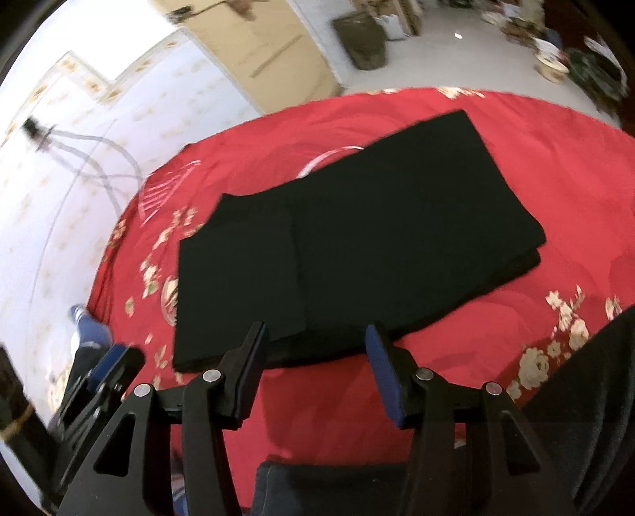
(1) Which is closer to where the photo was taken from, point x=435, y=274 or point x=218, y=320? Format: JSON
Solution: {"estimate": "point x=435, y=274"}
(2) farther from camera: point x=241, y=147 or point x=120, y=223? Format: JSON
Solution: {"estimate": "point x=120, y=223"}
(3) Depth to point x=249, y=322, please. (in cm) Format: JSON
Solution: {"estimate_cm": 23.8}
